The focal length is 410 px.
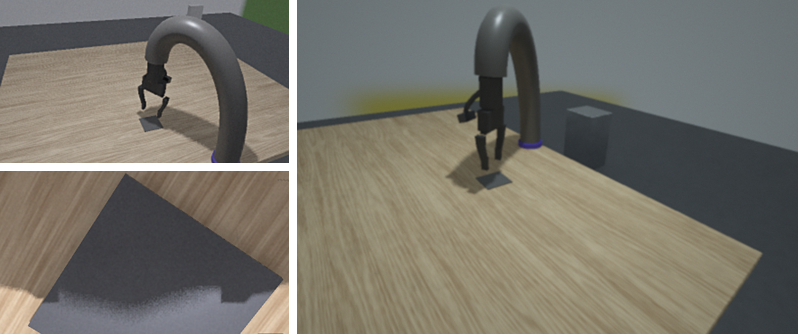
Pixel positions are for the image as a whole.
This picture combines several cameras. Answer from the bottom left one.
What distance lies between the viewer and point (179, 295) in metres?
0.171

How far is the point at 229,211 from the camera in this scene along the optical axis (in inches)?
6.50

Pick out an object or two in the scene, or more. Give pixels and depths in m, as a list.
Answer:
- tile (153,295): 0.171 m

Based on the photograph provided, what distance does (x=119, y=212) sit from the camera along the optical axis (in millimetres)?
162

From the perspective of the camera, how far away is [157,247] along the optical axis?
166 millimetres

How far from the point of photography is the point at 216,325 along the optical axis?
17.5cm

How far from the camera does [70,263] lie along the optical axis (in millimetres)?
168

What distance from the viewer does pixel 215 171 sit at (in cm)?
16.1
